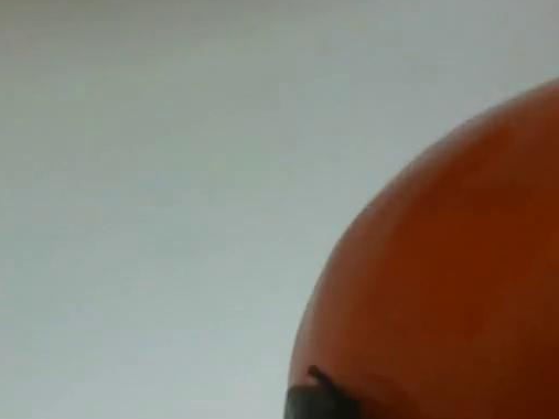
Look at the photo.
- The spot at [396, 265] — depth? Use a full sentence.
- The spot at [396, 265] is at a depth of 11.3 cm.
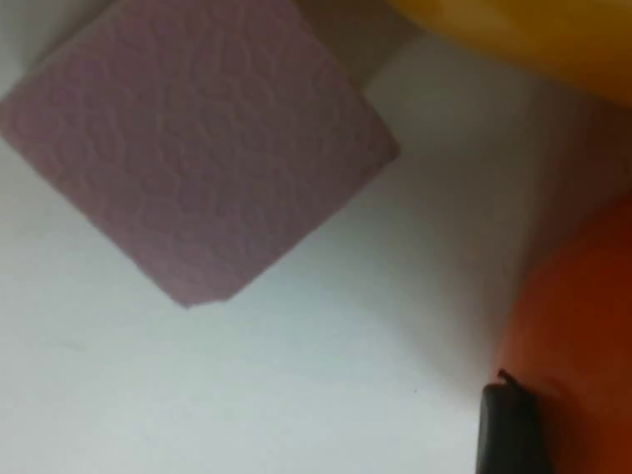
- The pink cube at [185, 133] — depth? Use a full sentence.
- The pink cube at [185, 133] is at a depth of 9.0 cm.
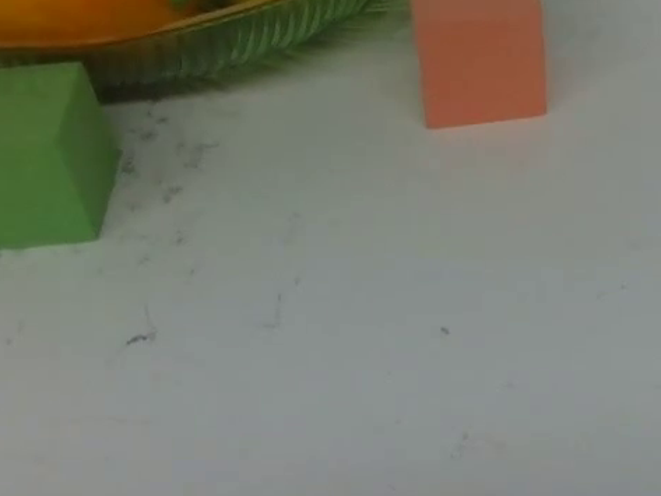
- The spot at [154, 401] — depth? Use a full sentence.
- The spot at [154, 401] is at a depth of 30.1 cm.
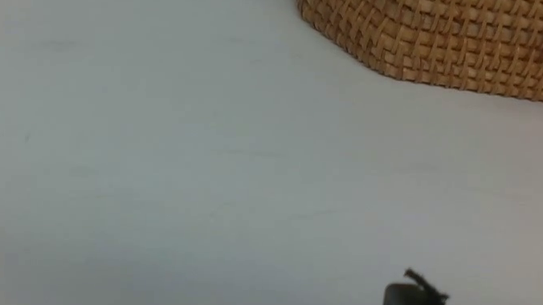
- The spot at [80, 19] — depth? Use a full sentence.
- The spot at [80, 19] is at a depth of 31.5 cm.
